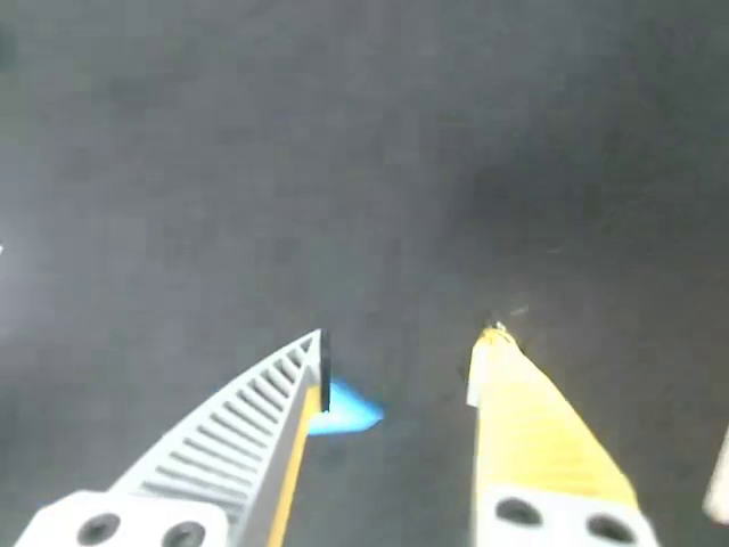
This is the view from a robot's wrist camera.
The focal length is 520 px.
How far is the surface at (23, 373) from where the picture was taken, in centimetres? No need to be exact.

Roughly 21 cm from the viewpoint.

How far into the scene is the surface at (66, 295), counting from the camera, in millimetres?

The depth is 200 mm.

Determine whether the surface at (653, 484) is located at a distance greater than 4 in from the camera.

Yes

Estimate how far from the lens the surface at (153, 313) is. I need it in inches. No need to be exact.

8 in.

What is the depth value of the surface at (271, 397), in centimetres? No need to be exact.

Estimated at 10 cm.

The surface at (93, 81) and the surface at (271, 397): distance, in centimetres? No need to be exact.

About 14 cm apart.

